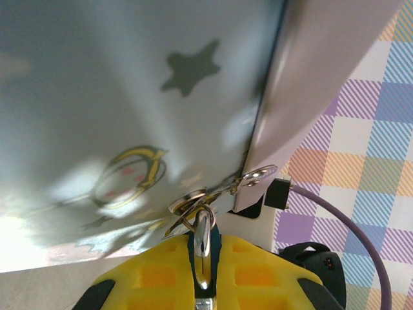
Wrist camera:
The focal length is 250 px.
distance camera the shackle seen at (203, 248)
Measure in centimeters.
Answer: Depth: 7.2 cm.
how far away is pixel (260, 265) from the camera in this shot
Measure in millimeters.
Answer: 71 mm.
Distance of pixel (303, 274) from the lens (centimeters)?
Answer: 6.5 cm from the camera.
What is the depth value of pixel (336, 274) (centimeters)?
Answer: Close to 23.6 cm.
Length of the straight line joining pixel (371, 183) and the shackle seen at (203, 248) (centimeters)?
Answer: Roughly 70.0 cm in a straight line.
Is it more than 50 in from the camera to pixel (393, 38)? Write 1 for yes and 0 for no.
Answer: 0
